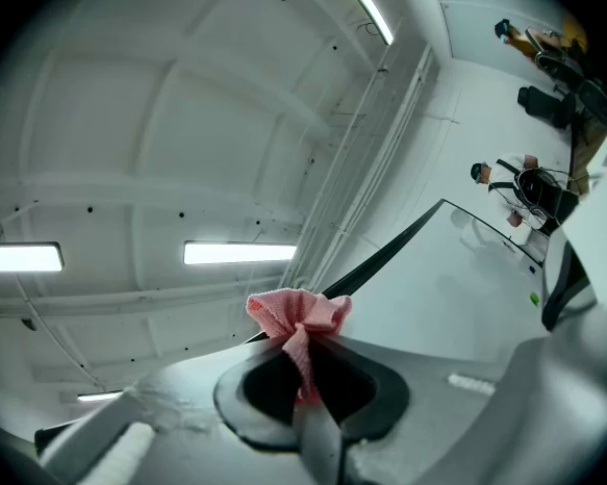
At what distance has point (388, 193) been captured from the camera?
2368mm

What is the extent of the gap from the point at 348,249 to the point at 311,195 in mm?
1217

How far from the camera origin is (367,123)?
2.378 m

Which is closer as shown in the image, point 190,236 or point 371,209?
point 190,236

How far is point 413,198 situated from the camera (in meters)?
2.105

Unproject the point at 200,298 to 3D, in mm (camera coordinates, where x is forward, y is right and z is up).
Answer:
(2143, -1643, -875)

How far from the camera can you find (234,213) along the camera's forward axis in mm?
2075

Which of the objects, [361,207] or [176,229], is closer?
[176,229]

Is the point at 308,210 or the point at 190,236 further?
the point at 308,210

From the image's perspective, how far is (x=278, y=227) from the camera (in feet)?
8.946

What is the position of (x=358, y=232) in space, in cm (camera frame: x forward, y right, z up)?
(269.1, 97.0, 17.9)

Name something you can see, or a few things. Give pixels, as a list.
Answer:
- cloth [300, 317]

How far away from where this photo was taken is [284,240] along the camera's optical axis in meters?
2.944

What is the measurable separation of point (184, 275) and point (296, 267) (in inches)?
71.77

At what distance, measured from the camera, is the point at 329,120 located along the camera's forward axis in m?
2.368

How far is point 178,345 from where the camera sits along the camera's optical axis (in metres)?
2.183

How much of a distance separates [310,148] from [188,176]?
6.187 ft

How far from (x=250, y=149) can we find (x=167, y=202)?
1.224m
